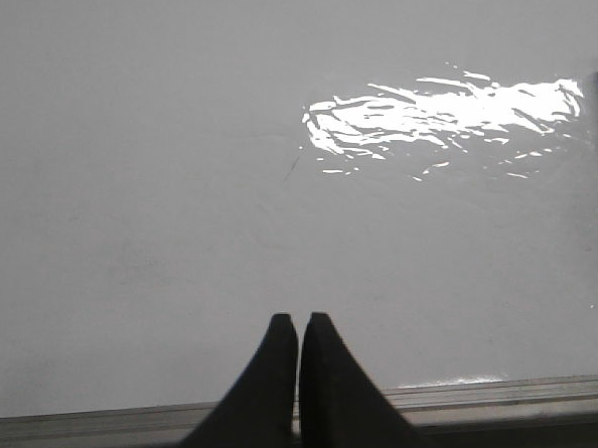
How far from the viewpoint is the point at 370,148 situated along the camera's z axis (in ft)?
0.980

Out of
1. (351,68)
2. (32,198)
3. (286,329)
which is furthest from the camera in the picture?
(351,68)

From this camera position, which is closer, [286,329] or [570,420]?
[286,329]

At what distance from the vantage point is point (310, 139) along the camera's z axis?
300mm

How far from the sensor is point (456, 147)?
0.298 meters

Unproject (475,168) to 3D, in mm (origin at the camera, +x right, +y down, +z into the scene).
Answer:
(105, -33, 294)

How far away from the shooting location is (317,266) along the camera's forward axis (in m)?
0.279

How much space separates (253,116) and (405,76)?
10.0cm

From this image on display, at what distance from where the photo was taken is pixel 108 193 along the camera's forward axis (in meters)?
0.291

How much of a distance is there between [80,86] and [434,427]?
285 millimetres

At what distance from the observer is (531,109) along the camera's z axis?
30.4cm

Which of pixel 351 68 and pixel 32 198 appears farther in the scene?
pixel 351 68

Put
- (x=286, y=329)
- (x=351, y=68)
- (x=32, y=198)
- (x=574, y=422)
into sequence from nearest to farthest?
(x=286, y=329) < (x=574, y=422) < (x=32, y=198) < (x=351, y=68)

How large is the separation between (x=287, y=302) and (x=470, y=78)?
181 millimetres

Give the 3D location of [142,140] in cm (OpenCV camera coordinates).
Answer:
(-9.5, -5.1, 30.1)

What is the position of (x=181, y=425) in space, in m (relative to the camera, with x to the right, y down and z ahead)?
(-0.059, 0.101, 0.254)

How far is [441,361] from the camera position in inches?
10.47

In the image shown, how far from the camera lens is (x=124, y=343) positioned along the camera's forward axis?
268 millimetres

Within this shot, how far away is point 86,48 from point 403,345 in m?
0.268

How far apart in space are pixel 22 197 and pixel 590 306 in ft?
1.062

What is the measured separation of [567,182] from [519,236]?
0.146ft

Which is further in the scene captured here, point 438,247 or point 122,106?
point 122,106

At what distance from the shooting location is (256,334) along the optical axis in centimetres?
26.9
